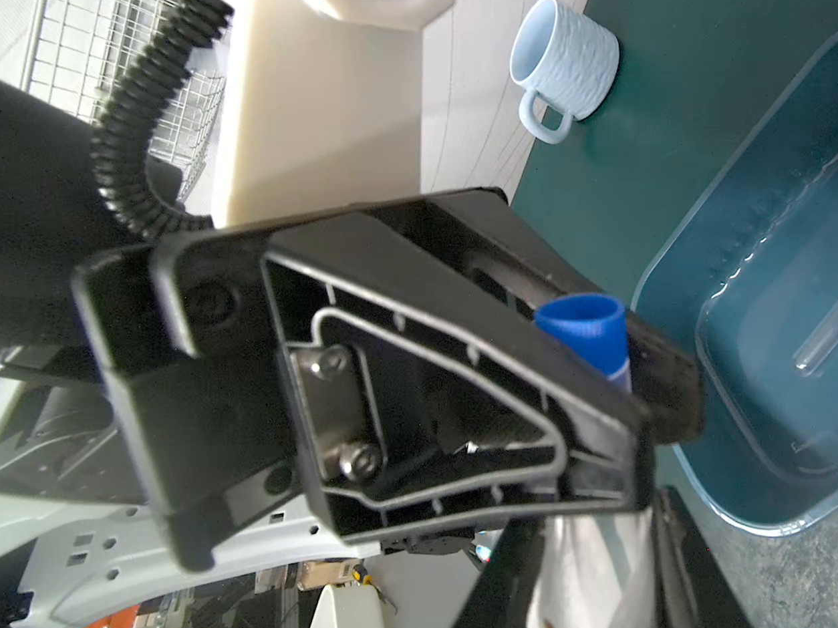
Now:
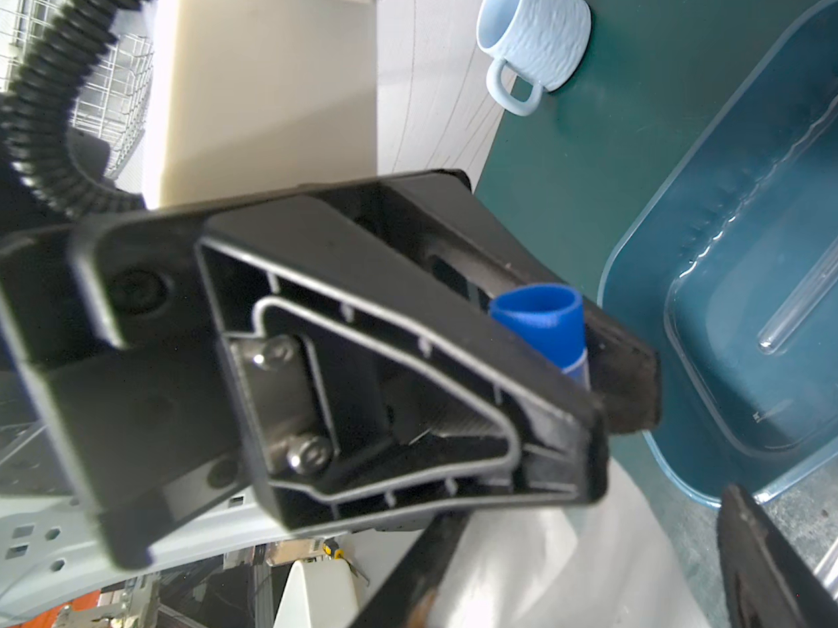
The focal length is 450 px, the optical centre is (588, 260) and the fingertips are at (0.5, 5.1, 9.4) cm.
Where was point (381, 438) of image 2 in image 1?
[427, 447]
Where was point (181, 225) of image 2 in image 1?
[248, 241]
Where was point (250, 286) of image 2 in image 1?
[310, 297]
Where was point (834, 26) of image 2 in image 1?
out of view
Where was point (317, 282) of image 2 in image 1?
[371, 293]
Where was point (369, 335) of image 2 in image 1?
[419, 343]
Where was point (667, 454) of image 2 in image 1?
[702, 477]
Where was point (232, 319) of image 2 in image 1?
[292, 329]
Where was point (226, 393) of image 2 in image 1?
[284, 401]
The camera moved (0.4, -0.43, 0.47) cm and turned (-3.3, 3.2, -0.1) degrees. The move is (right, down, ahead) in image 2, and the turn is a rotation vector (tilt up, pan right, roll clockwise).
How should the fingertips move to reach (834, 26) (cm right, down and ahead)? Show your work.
Same point in image 1: out of view, so can't triangulate
Depth by eye ≈ 23.5 cm
Right of the camera ≈ 12.8 cm
Down from the camera ≈ -11.4 cm
Offset = (right, down, depth) − fingertips = (12.8, -11.4, 23.5) − (0.5, 5.1, 9.4) = (12.3, -16.5, 14.1) cm
If I closed now, would that point be between the fingertips? no
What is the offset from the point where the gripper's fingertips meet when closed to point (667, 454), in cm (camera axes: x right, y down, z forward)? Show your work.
Same point in image 1: (702, 477)
Lens distortion: small, but non-square pixels can throw off triangulation
Depth by eye ≈ 24.8 cm
Right of the camera ≈ 4.4 cm
Down from the camera ≈ 10.0 cm
Offset = (right, down, depth) − fingertips = (4.4, 10.0, 24.8) − (0.5, 5.1, 9.4) = (3.9, 4.9, 15.4) cm
If I closed now, would that point be between the fingertips? no
